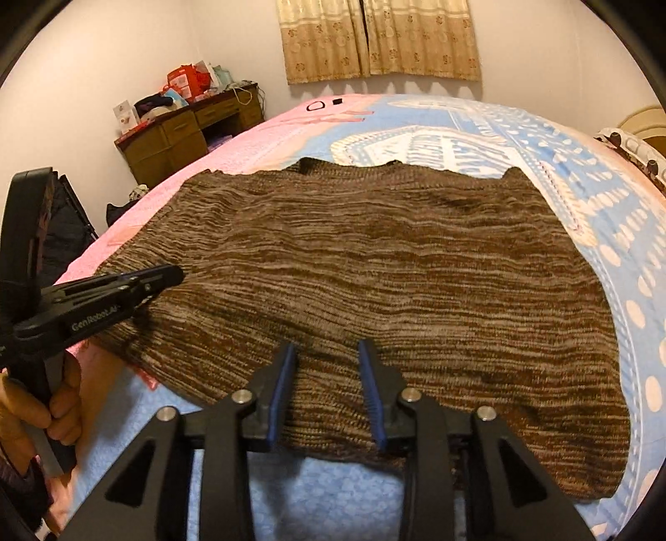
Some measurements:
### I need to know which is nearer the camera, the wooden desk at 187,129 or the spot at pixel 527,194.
The spot at pixel 527,194

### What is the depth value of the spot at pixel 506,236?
Roughly 14.1 cm

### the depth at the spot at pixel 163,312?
Roughly 14.2 cm

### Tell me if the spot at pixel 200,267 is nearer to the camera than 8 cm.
No

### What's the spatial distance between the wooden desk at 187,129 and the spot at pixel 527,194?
Roughly 176.3 cm

